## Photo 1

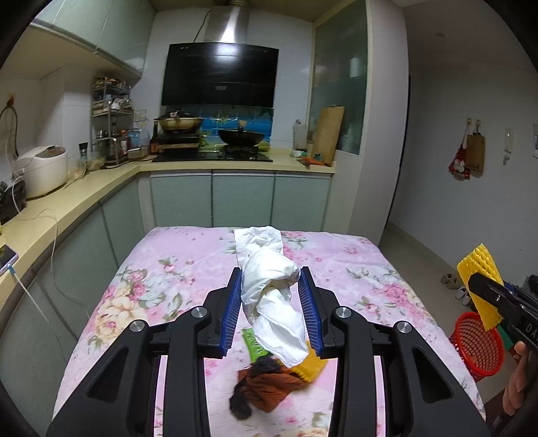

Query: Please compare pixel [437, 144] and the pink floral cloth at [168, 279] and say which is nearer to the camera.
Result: pink floral cloth at [168, 279]
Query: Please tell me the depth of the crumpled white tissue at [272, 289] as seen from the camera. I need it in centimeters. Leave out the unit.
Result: 10.9
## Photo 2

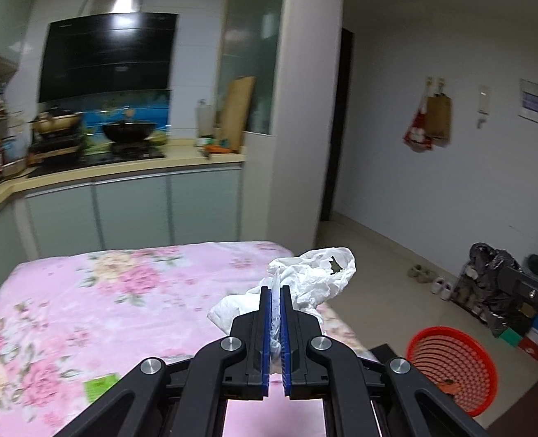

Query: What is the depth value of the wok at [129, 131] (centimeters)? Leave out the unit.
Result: 106.0
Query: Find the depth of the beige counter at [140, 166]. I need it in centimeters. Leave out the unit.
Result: 101.2
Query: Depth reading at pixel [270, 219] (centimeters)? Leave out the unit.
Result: 116.3
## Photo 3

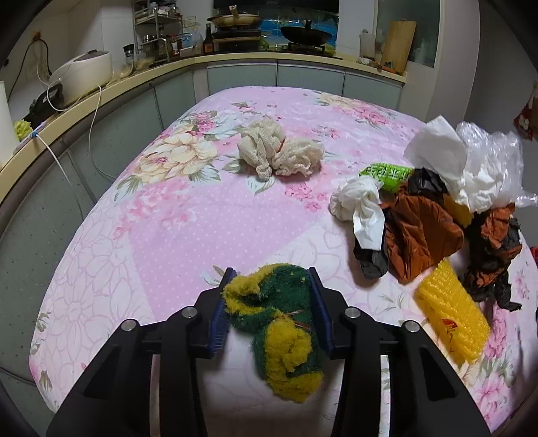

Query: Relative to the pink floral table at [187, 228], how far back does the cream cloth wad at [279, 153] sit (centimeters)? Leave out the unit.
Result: 3.0
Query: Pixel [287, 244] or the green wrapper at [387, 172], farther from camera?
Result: green wrapper at [387, 172]
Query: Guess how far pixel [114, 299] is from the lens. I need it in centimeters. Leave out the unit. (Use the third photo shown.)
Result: 10.5
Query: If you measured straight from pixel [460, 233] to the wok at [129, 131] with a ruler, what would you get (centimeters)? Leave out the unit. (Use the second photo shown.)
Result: 226.6
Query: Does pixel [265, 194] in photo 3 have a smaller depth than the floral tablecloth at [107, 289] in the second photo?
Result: Yes.
